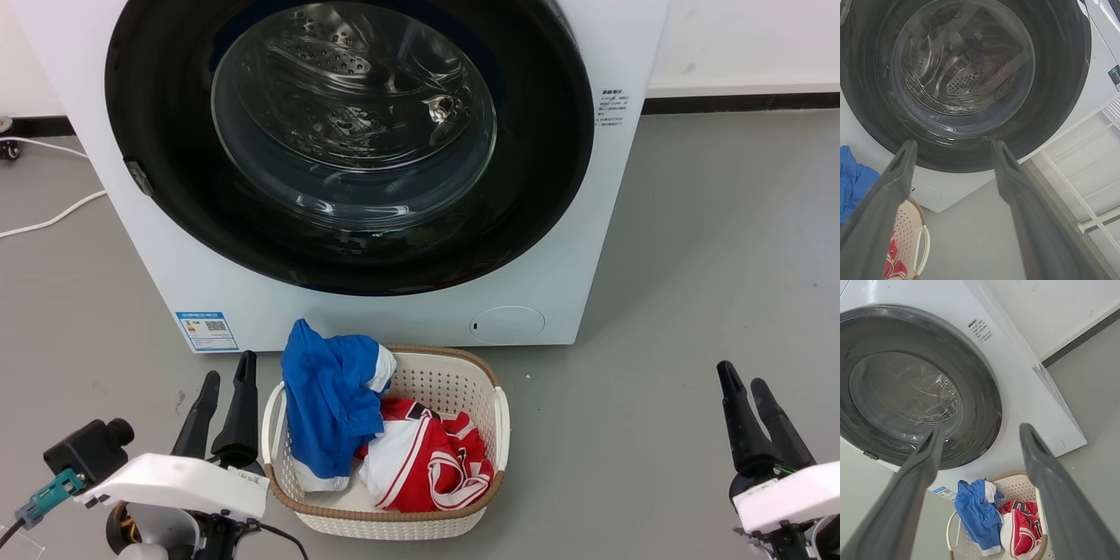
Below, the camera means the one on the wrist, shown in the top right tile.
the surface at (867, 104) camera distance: 38.8 cm
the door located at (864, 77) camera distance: 35.8 cm
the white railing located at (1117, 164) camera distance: 177.8 cm
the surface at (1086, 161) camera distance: 191.2 cm
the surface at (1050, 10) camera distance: 32.9 cm
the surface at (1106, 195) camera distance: 182.7 cm
